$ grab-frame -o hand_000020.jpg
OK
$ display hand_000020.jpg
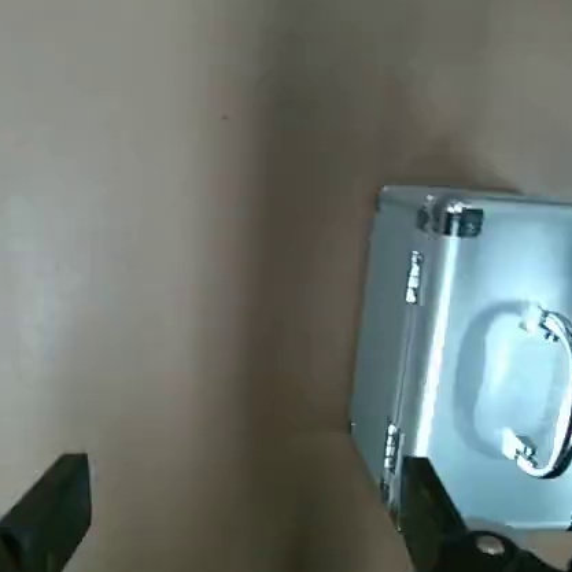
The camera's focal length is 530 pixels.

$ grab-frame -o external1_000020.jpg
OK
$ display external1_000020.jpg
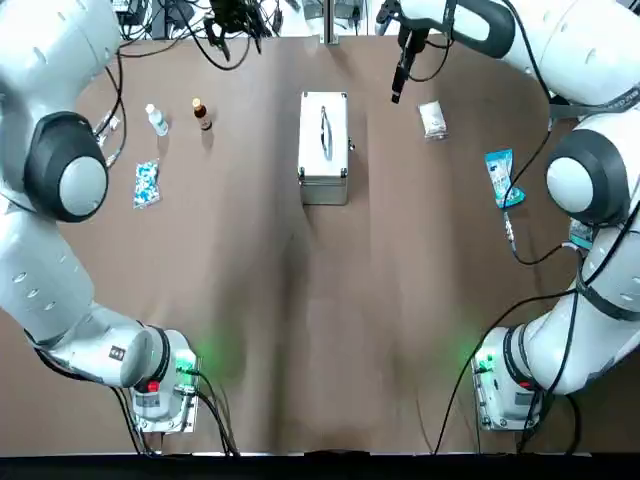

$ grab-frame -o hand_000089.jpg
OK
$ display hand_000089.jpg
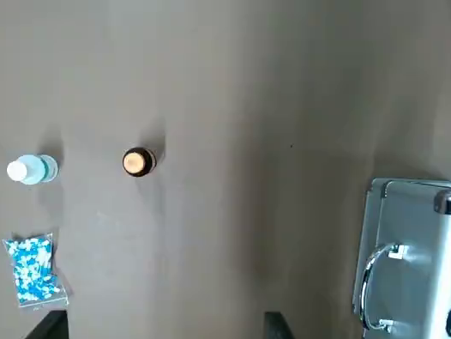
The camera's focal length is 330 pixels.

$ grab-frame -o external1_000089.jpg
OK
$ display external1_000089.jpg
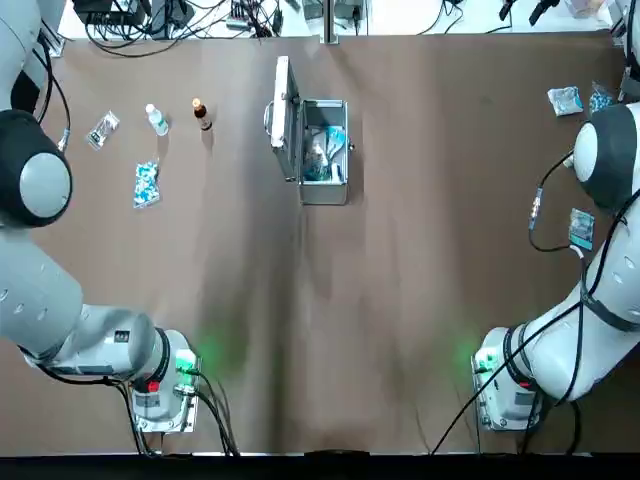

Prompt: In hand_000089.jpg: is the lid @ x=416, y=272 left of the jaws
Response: no

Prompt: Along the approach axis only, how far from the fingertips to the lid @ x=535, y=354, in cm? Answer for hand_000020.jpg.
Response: 21 centimetres from the fingertips.

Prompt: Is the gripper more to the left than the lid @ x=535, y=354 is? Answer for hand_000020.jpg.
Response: yes

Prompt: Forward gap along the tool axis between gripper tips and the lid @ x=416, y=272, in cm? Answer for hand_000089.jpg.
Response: 21 centimetres or so.

